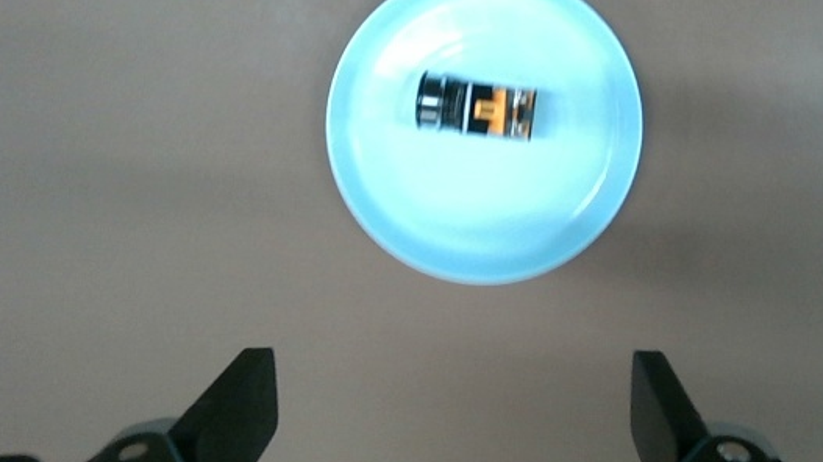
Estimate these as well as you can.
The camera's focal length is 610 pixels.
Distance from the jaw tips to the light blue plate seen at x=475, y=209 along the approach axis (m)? 0.213 metres
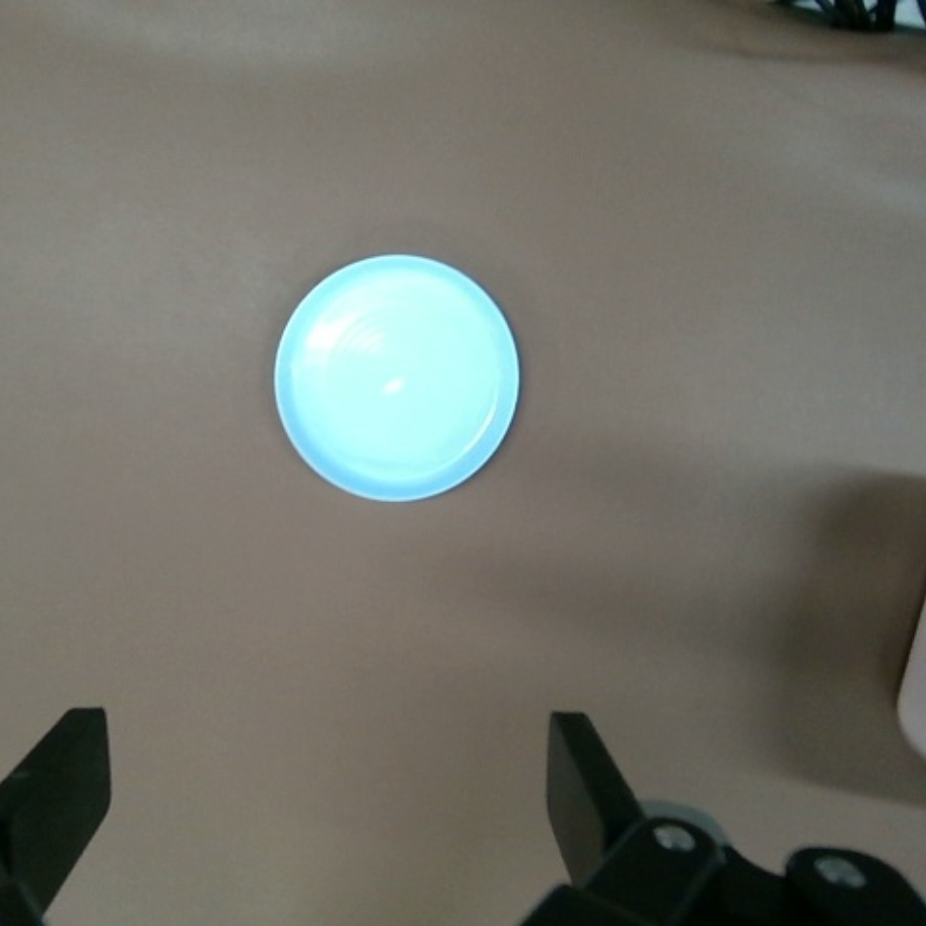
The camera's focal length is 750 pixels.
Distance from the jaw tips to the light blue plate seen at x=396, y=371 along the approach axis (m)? 0.426 metres
